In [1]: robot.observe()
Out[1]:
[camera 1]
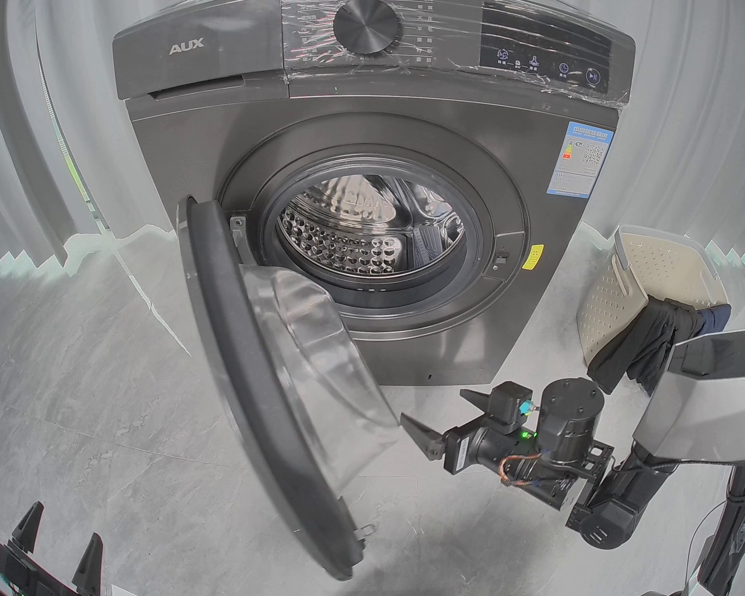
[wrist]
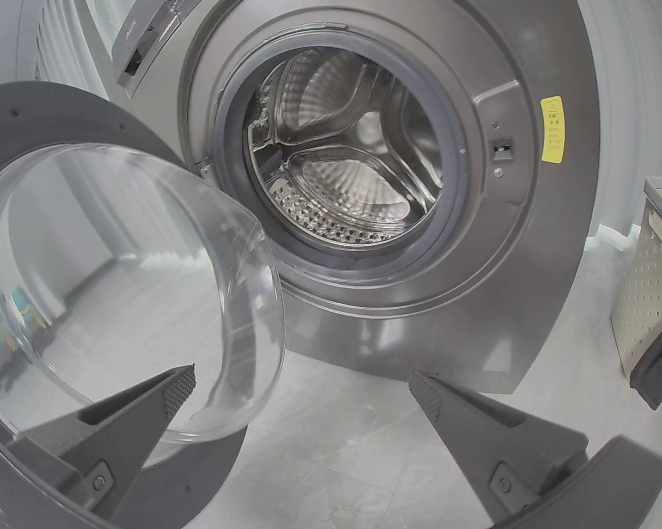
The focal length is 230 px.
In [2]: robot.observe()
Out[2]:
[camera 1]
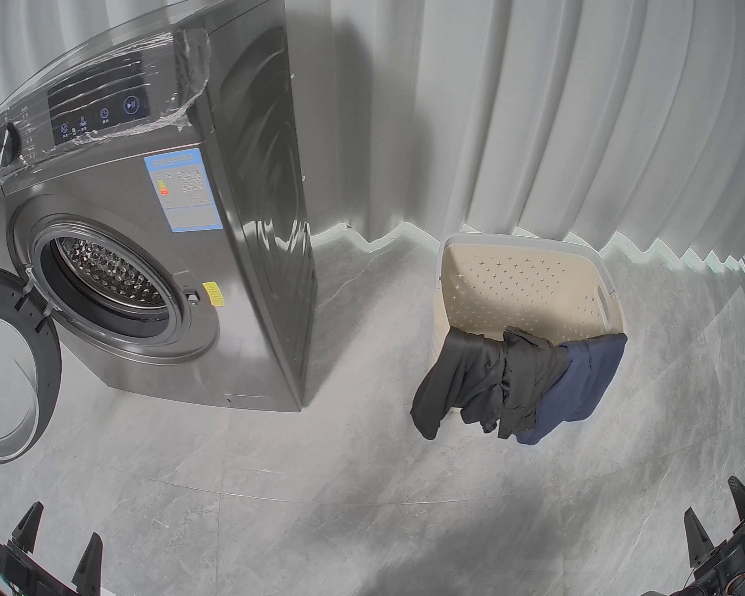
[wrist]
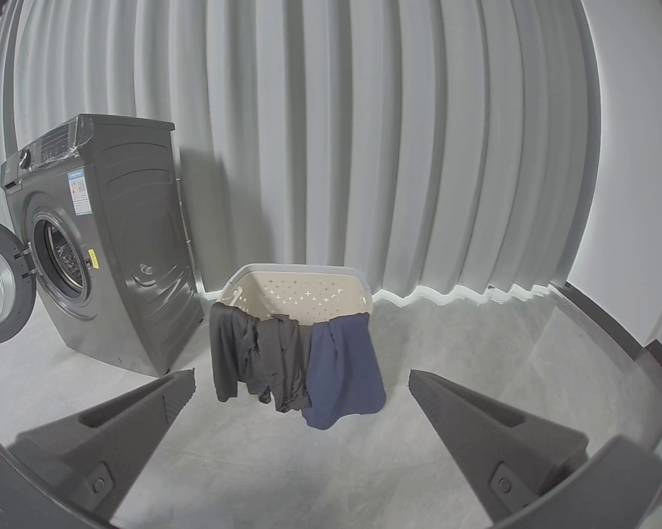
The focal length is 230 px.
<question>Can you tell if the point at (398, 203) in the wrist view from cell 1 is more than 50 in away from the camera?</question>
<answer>No.</answer>
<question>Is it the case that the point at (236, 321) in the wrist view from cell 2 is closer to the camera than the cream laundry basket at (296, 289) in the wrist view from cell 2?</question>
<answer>Yes.</answer>
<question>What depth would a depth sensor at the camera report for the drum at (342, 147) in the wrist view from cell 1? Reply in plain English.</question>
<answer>The distance from the camera to the drum at (342, 147) in the wrist view from cell 1 comes out to 20.0 in.</answer>
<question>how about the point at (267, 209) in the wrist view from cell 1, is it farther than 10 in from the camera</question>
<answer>Yes.</answer>
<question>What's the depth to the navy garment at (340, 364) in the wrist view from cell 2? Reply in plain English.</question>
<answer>In camera coordinates, the navy garment at (340, 364) in the wrist view from cell 2 has a depth of 19.3 in.</answer>
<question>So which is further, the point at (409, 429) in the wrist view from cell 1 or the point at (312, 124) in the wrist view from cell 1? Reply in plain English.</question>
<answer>Between the point at (409, 429) in the wrist view from cell 1 and the point at (312, 124) in the wrist view from cell 1, the one lying at greater depth is the point at (312, 124) in the wrist view from cell 1.</answer>
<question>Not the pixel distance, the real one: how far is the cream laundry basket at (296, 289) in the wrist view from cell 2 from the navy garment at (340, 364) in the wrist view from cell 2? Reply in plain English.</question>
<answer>Measured in 3D, the distance from the cream laundry basket at (296, 289) in the wrist view from cell 2 to the navy garment at (340, 364) in the wrist view from cell 2 is 12.5 in.</answer>
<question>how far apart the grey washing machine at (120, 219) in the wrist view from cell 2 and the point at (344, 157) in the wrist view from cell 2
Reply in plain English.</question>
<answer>The vector from the grey washing machine at (120, 219) in the wrist view from cell 2 to the point at (344, 157) in the wrist view from cell 2 has a length of 31.4 in.</answer>
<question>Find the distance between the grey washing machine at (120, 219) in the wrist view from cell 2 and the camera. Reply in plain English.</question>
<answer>From where the picture was taken, the grey washing machine at (120, 219) in the wrist view from cell 2 is about 17.6 in away.</answer>
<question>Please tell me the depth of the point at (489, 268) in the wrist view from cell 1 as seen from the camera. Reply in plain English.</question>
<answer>From where the picture was taken, the point at (489, 268) in the wrist view from cell 1 is about 9.3 in away.</answer>
